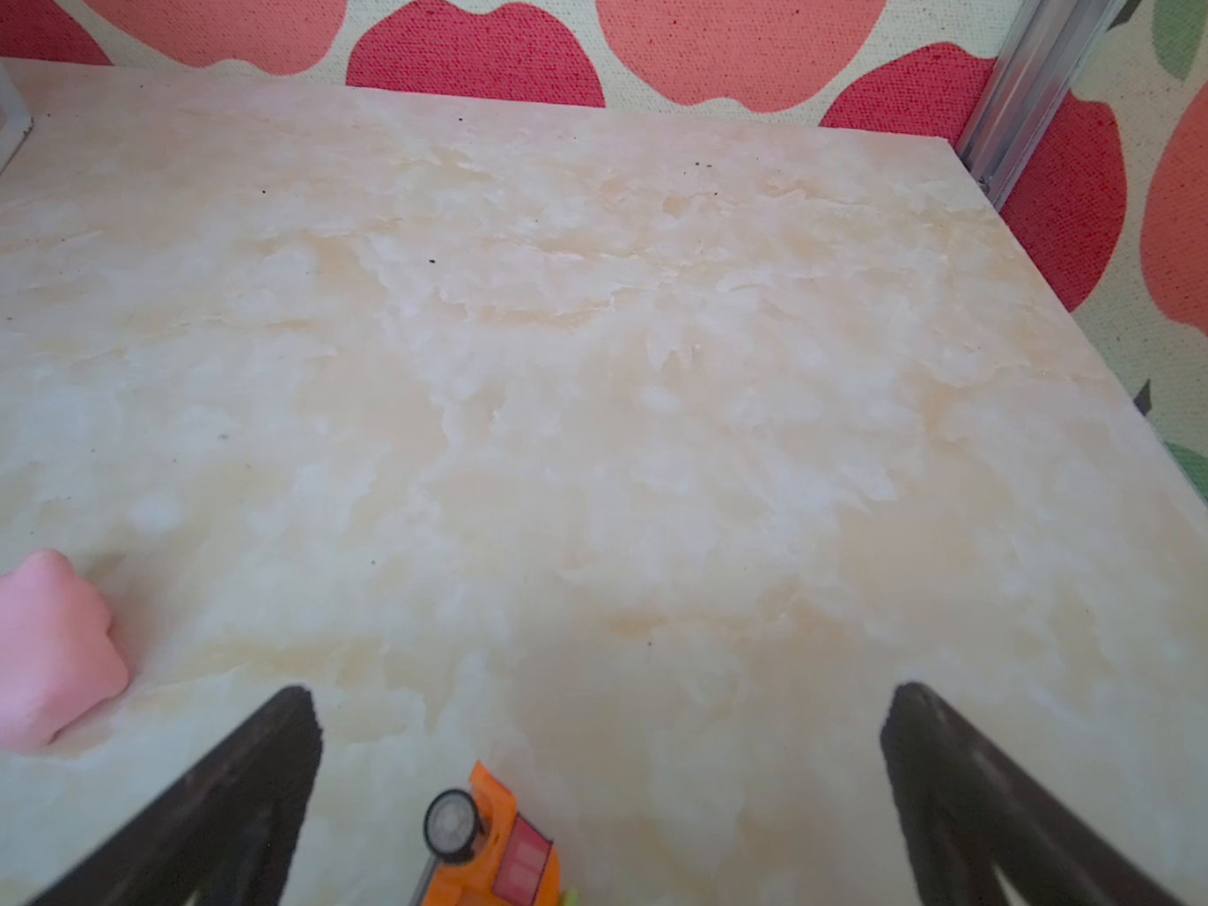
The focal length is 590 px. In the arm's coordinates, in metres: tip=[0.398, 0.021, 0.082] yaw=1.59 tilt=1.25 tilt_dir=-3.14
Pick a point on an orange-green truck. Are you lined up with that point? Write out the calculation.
Orange-green truck: pixel (491, 858)
Spot straight below the gripper: (579, 822)
Offset right in the image ≈ -0.018 m
Offset up in the image ≈ -0.012 m
Image right, in the arm's axes = (cos(yaw), sin(yaw)) = (cos(1.59), sin(1.59)) = (-0.019, 1.000)
Image up, in the arm's axes = (-sin(yaw), cos(yaw)) = (-1.000, -0.019)
Move = offset right × image right + offset up × image up = -0.018 × (-0.019, 1.000) + (-0.012) × (-1.000, -0.019) = (0.012, -0.018) m
Goal = tip + move = (0.398, 0.021) + (0.012, -0.018) = (0.410, 0.003) m
Distance to move = √(0.012² + (-0.018)²) = 0.022 m
Lined up (within 0.02 m)? 0.022 ≥ 0.02, so no
